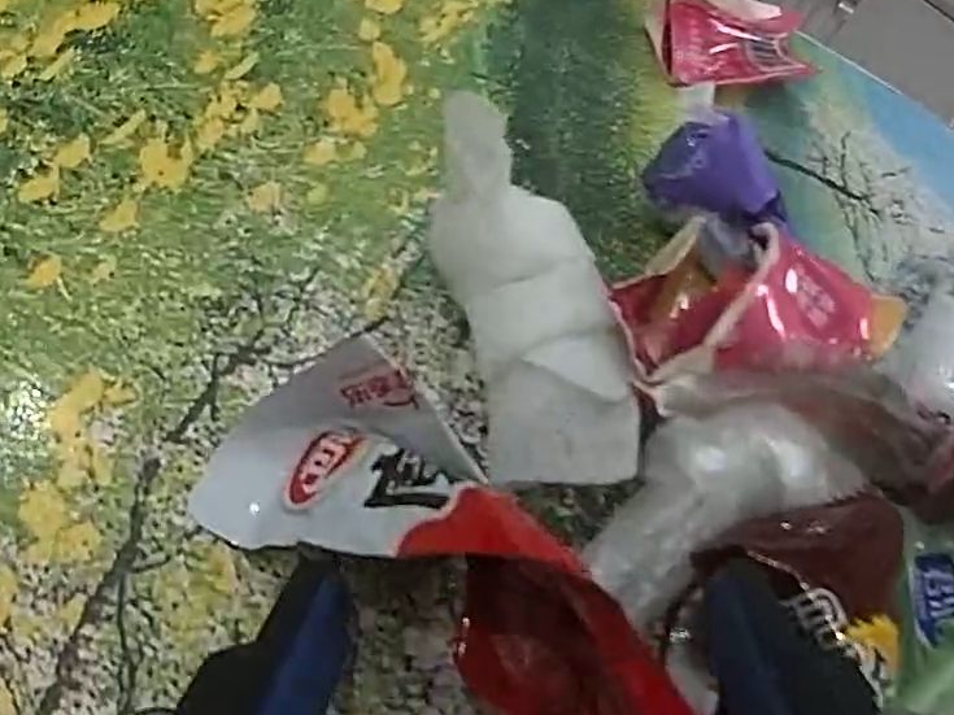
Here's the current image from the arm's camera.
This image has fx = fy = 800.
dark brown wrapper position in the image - (827, 544)
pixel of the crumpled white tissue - (527, 299)
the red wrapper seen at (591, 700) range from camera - 4 inches
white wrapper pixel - (345, 469)
